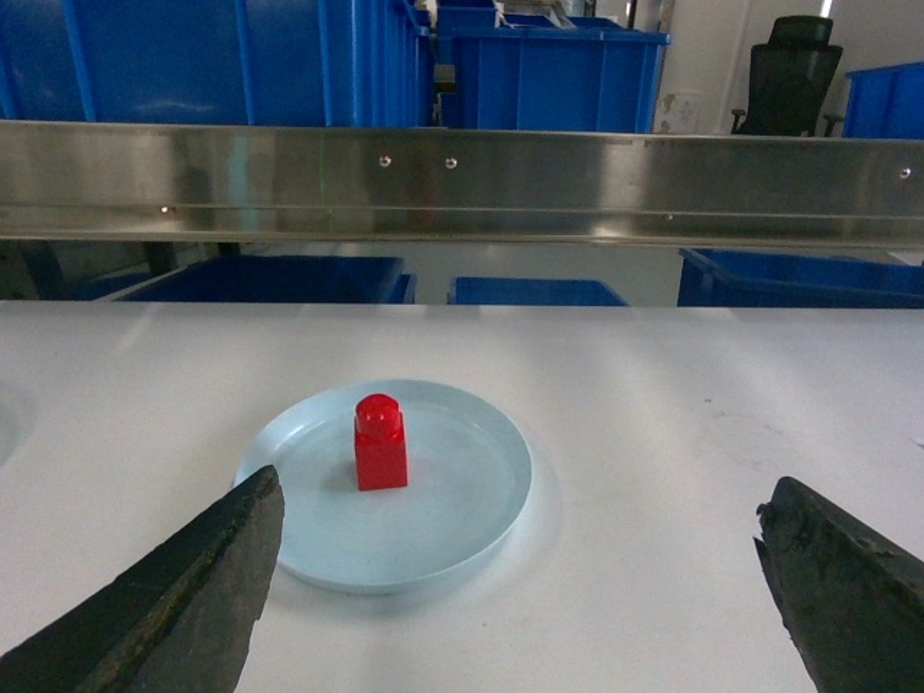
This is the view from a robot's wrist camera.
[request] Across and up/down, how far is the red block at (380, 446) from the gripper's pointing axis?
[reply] Left by 7.0 cm, down by 15.0 cm.
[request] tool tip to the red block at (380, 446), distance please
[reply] 25.7 cm.
